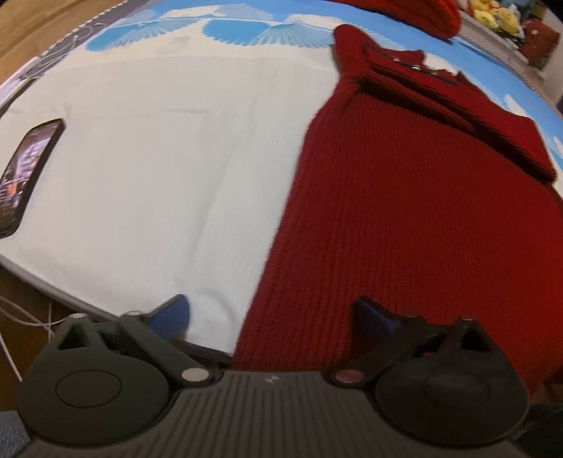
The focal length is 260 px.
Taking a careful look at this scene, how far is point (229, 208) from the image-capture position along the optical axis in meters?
0.18

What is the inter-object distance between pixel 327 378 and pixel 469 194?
0.821 ft

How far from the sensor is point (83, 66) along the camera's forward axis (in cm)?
29.1

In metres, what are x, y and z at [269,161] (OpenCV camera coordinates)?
(-0.004, -0.059, 0.206)

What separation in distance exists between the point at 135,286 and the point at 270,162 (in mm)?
138

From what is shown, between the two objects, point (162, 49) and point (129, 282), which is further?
point (162, 49)

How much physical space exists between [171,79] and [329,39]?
0.29 meters

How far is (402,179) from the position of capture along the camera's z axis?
0.21m

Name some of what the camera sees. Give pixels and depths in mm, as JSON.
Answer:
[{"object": "bed", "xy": [147, 183], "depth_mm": 188}]

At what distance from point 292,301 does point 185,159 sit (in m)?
0.14

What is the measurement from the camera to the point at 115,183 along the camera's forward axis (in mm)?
187

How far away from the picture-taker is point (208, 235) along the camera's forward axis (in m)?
0.17

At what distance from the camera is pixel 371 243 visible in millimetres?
174

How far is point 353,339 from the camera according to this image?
0.14 m

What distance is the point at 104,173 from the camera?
19.1 centimetres

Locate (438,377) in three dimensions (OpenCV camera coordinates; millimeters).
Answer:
(44, 37, 52)

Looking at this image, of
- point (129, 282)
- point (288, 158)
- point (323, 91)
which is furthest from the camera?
point (323, 91)

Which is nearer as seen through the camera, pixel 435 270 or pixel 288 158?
pixel 435 270
